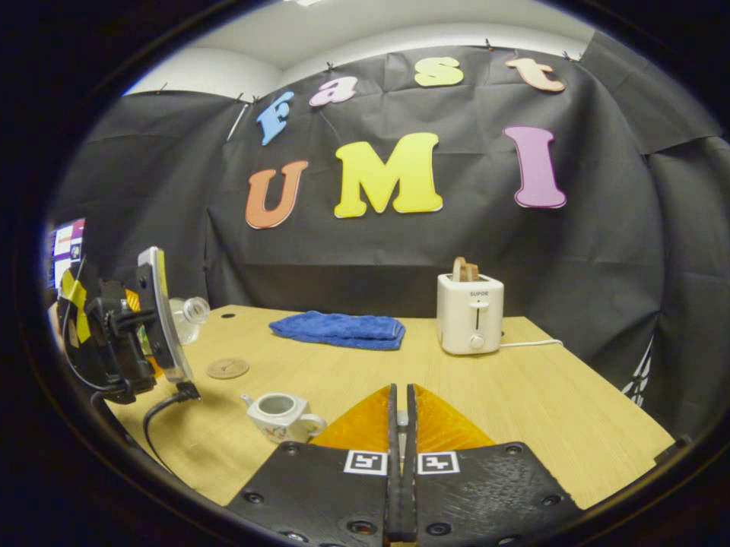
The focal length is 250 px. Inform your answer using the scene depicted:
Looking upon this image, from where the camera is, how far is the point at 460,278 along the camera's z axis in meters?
0.521

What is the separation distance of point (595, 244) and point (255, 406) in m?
0.850

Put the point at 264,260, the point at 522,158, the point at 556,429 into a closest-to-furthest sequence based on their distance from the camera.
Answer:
the point at 556,429 → the point at 522,158 → the point at 264,260

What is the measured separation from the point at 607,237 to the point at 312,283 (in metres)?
0.974

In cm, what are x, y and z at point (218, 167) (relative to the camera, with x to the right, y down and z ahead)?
(-83.8, -65.1, 103.1)

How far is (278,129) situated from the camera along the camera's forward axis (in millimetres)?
933

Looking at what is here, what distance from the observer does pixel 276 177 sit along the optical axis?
0.918 m

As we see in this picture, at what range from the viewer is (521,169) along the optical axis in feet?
1.699

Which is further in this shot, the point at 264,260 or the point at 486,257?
the point at 264,260

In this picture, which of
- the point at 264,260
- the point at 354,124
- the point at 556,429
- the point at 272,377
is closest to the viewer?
the point at 556,429

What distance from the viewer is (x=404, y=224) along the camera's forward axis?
2.331 feet

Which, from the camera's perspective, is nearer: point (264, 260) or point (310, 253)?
point (310, 253)

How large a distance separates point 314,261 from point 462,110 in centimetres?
79.9

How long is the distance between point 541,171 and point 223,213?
4.205 ft

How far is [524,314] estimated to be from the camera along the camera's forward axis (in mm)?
603

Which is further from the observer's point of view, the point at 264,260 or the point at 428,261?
the point at 264,260

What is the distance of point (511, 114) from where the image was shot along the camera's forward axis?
51.7cm

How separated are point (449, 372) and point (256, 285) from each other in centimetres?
84.7

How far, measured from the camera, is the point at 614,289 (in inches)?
16.51

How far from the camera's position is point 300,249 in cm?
85.1

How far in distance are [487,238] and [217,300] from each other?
1.209 meters

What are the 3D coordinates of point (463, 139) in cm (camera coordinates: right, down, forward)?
(28.8, -49.0, 60.9)

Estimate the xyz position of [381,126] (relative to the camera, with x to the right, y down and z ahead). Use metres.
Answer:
(0.032, -0.603, 0.724)
